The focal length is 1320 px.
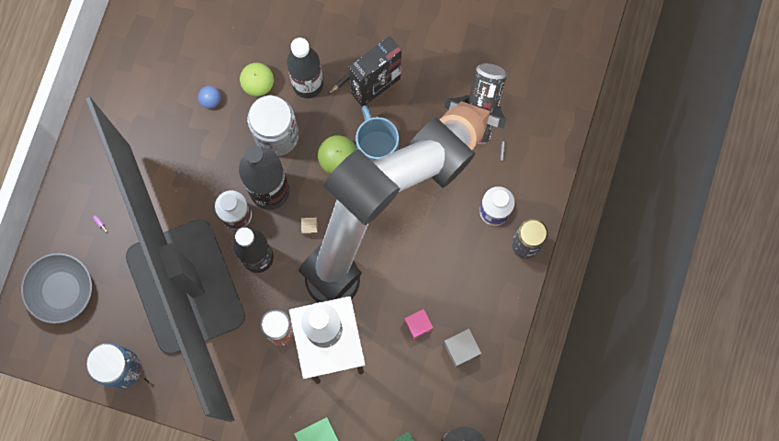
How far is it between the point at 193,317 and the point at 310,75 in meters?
0.483

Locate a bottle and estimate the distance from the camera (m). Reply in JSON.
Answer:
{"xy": [233, 209], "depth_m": 2.372}

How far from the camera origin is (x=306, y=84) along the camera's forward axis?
243.1 centimetres

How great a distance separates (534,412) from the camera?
131.81 inches

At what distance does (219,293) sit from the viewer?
245.0 cm

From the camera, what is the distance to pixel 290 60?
237.2cm

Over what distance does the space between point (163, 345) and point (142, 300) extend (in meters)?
0.093

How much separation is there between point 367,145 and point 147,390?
0.614m

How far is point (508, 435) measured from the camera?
333.8cm

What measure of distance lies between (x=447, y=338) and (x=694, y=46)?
0.784 meters

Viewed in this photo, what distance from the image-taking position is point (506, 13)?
255.9 centimetres

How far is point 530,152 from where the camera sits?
2509mm

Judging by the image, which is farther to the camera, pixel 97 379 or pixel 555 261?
pixel 555 261

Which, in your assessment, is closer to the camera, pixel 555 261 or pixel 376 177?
pixel 376 177

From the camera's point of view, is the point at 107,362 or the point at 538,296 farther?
the point at 538,296

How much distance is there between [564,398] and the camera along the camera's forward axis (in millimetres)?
3009

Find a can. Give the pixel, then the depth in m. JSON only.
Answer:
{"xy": [529, 238], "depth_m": 2.344}

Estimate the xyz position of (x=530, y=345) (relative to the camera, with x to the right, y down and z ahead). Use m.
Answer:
(0.361, 0.321, 3.378)

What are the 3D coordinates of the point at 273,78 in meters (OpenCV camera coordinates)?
(-0.220, -0.269, 2.503)
